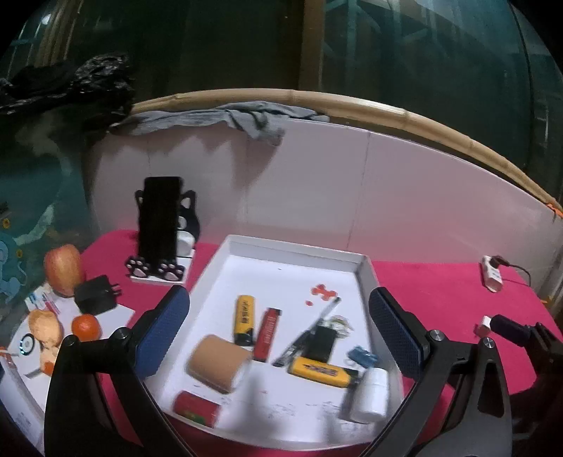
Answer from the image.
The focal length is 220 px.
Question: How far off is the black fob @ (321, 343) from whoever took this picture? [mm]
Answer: The black fob @ (321, 343) sits about 228 millimeters away.

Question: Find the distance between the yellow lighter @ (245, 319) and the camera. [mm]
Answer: Around 258 millimeters.

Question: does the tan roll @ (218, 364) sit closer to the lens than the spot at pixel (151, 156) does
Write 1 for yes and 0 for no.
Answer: 1

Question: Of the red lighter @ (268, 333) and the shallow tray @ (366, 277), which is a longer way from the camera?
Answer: Looks like the shallow tray.

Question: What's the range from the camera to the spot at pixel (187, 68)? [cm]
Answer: Roughly 41.7 centimeters.

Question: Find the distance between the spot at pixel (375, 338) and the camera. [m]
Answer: Roughly 0.246 meters.

